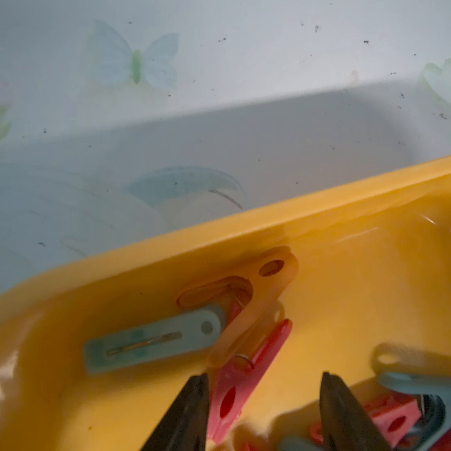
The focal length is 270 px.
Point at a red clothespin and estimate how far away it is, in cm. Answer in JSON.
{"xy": [236, 380], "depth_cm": 12.1}
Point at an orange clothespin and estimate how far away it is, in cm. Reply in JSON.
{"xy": [263, 276], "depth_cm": 12.7}
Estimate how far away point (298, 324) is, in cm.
13.8
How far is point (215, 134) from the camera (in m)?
0.14
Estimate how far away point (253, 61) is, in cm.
15.3
